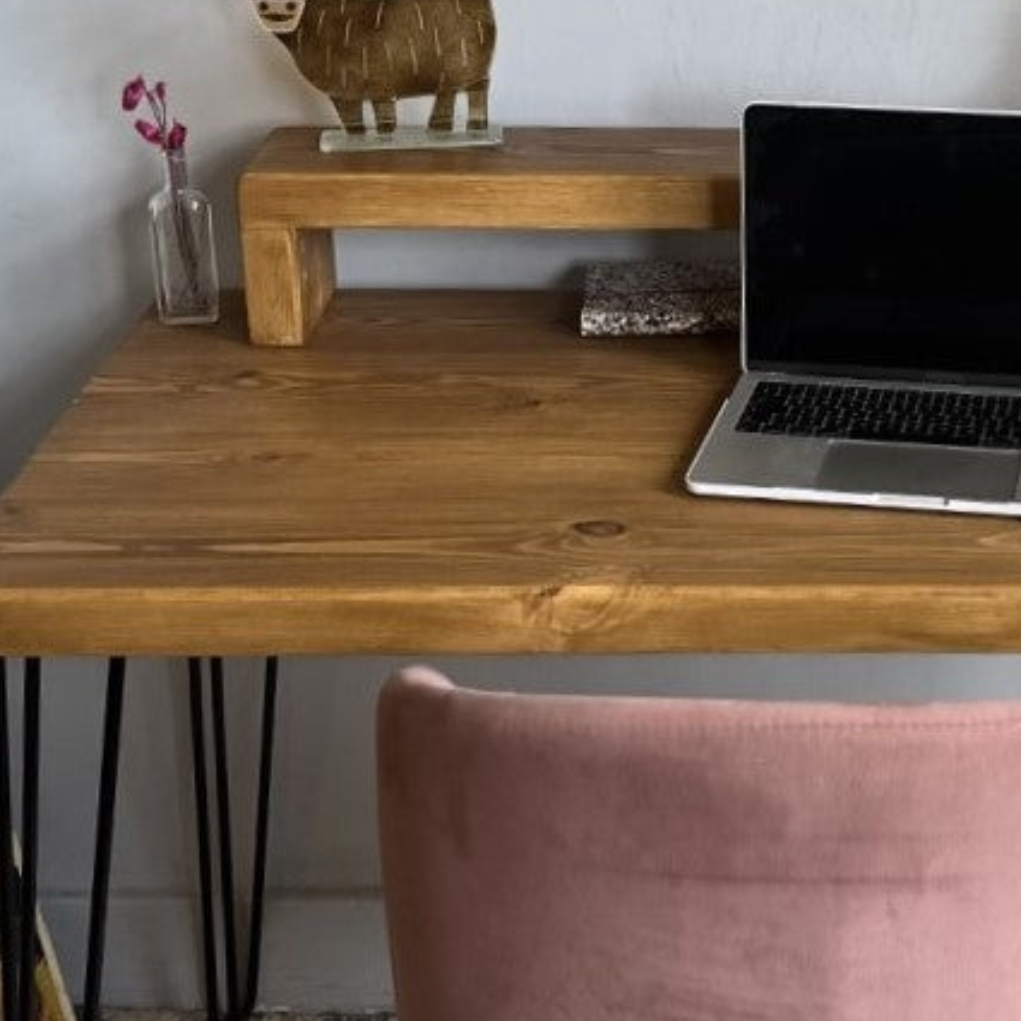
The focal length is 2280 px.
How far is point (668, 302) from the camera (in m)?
1.773
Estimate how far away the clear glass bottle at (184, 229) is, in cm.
178.1
